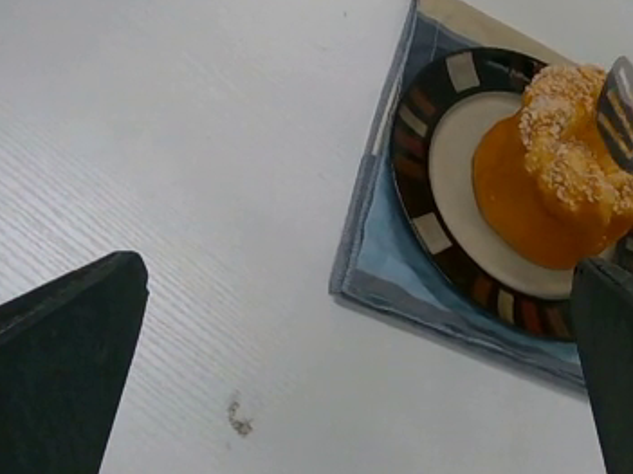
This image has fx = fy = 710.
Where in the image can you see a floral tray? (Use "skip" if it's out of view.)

skip

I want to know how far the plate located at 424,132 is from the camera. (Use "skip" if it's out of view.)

45.8 cm

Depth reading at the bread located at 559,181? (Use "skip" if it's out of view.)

39.4 cm

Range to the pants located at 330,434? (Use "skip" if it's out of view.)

skip

